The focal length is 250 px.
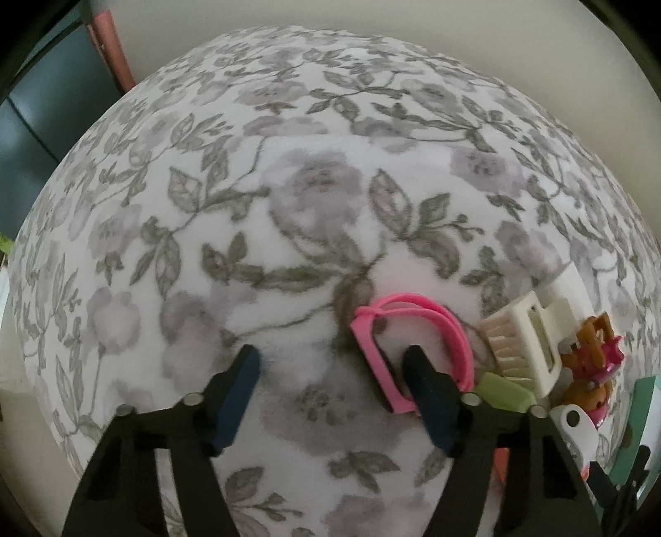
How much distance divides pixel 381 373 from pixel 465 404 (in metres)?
0.04

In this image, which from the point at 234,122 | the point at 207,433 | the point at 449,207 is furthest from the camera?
the point at 234,122

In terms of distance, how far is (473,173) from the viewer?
154 mm

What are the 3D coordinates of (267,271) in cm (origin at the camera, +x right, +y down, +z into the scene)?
(-3.3, -0.7, 13.3)

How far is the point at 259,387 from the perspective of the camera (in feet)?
0.37

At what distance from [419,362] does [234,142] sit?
7.71 inches

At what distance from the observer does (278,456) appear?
0.336 feet

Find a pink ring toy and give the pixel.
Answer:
[397, 347]

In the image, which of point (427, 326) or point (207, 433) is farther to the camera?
point (427, 326)

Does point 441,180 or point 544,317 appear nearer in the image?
point 544,317

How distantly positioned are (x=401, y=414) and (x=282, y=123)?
218mm

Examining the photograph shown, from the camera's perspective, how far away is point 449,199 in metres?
0.15

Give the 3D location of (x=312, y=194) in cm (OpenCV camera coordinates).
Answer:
(-1.1, -5.5, 14.8)

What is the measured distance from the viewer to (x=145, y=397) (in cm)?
11.0

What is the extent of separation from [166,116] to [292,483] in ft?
1.14

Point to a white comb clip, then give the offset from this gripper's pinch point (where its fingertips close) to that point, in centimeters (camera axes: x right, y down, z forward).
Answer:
(525, 339), offset (9.2, -0.9, -4.0)

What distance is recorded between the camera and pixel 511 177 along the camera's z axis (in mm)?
154

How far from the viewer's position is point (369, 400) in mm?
112

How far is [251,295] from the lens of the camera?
0.13 m
